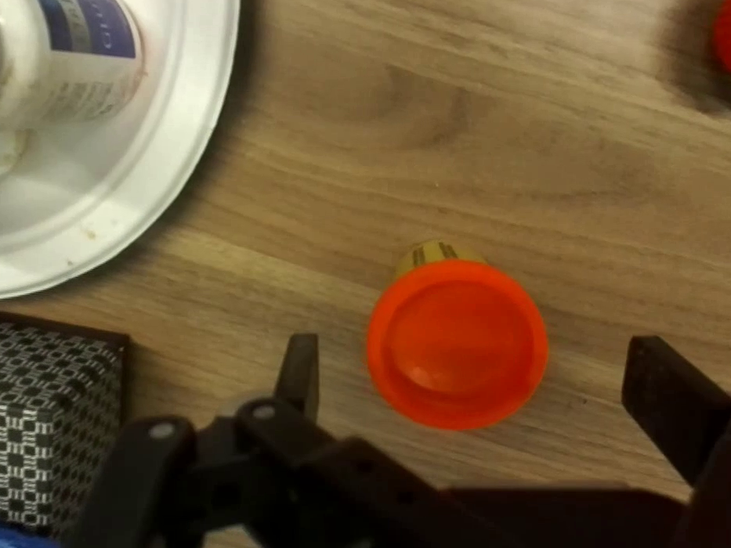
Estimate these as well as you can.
1. Find the depth of the point at 490,34. Use m.
around 0.186 metres
2. How far from the camera would you say the orange lid at 456,346 is? Use m.
around 0.164 metres
3. Which one's nearer, the point at 126,455 or the point at 227,194?
the point at 126,455
4. I'm checking: the point at 503,177 further than 0.4 metres from the camera? Write 1 for yes and 0 for no.
0
5. I'd like to know the distance between the orange lid at 456,346 and the point at 708,333. Use m.
around 0.113 metres
6. need distance the point at 227,194 to the point at 327,279
Use m.
around 0.048 metres
7. Length of the straight line joining the point at 451,345 and the point at 503,177? Use m.
around 0.069 metres
